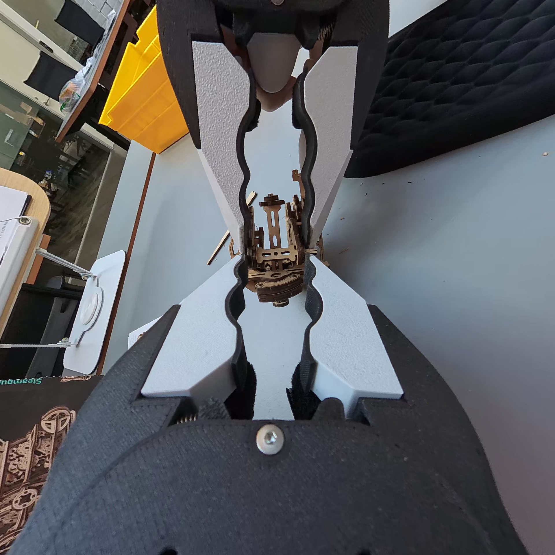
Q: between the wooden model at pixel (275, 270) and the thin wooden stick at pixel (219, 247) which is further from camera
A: The thin wooden stick.
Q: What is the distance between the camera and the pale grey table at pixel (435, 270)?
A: 15.2 cm.
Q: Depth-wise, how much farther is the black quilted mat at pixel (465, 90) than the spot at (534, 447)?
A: 4.5 cm.
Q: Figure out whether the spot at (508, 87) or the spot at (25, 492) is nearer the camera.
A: The spot at (508, 87).
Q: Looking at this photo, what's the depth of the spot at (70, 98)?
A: 175.2 cm.
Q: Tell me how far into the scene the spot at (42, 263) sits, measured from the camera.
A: 134.7 cm.
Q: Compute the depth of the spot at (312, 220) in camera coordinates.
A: 13.6 cm.
